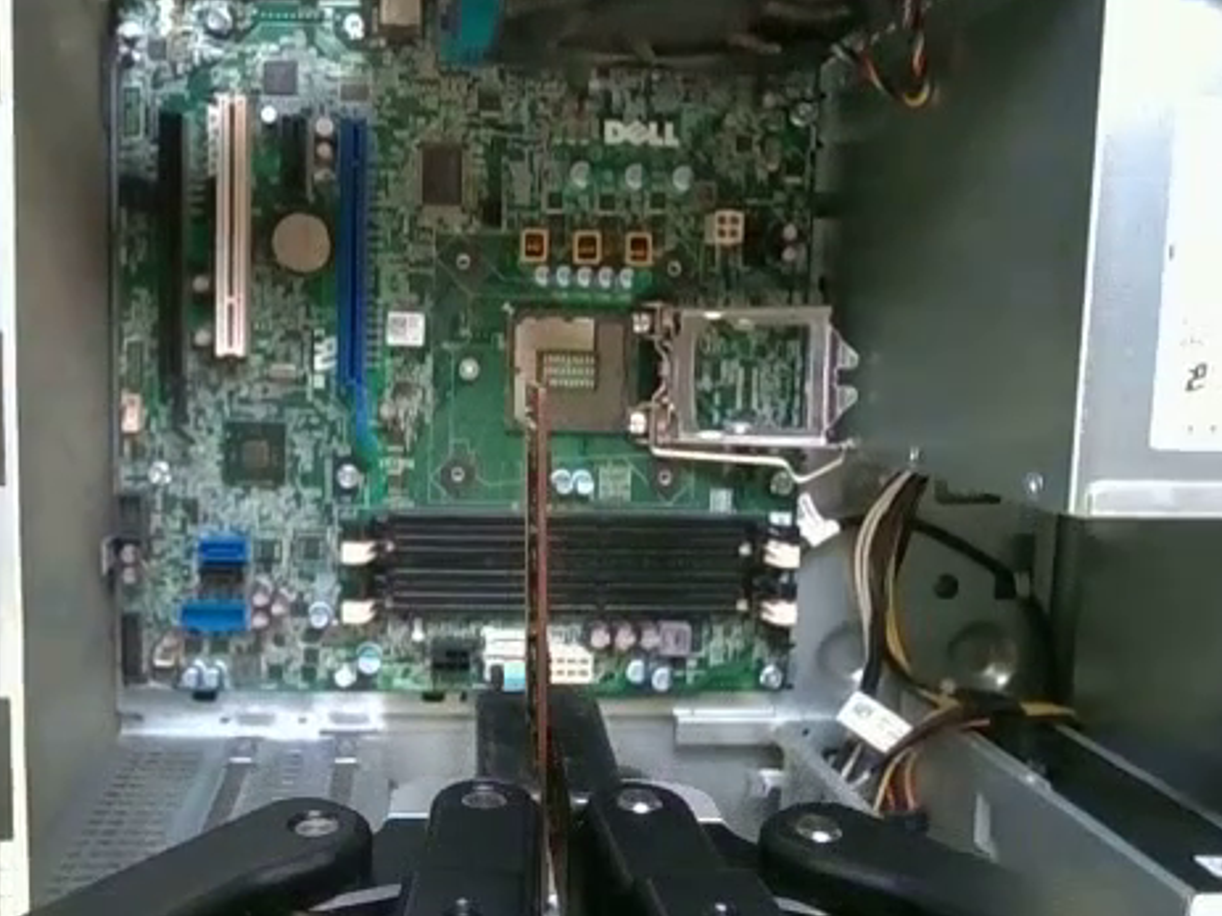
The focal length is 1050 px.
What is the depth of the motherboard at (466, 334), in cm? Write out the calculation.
True span ≈ 24.4 cm
Endpoints: (118, 329), (809, 340)
Span in the image = √((809 − 118)² + (340 − 329)²) = 691 px
Depth = focal length × true span ÷ span in the image = 1050 × 24.4 ÷ 691 = 37.1 cm
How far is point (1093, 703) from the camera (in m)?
0.37
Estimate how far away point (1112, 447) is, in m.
0.24
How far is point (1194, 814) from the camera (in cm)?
29.2
